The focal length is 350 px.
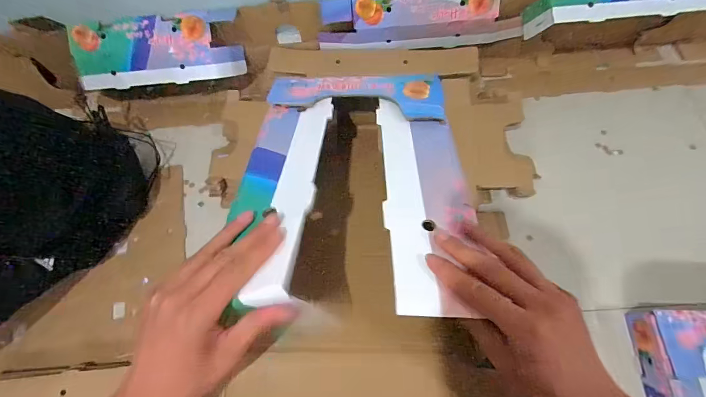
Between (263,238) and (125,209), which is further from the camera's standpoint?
(125,209)

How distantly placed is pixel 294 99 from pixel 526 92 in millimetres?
872

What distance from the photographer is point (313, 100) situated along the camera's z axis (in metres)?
0.497

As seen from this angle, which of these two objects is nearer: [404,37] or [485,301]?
[485,301]

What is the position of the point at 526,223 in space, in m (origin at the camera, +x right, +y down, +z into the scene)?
(0.452, 0.066, 0.925)

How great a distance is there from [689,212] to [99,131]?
5.281ft

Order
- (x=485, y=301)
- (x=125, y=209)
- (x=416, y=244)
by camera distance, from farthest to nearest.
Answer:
(x=125, y=209) > (x=416, y=244) > (x=485, y=301)

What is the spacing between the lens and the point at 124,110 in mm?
1008

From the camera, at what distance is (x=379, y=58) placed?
3.359ft

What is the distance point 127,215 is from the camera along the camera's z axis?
100.2cm

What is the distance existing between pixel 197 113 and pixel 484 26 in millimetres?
851

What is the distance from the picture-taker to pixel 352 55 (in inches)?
40.36

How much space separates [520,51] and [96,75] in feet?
3.914

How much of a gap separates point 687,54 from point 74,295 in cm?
187.1

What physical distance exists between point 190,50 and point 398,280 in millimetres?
958

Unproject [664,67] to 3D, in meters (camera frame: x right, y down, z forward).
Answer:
(0.980, -0.412, 1.115)

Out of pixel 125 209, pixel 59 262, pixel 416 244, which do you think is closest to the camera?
pixel 416 244

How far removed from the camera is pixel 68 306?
3.072 ft

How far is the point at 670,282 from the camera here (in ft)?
3.045

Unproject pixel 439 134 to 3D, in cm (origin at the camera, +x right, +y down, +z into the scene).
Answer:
(10.9, -8.2, 44.9)

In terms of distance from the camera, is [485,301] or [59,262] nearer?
[485,301]

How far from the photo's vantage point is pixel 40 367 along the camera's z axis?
0.932 meters

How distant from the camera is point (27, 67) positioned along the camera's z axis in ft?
3.310
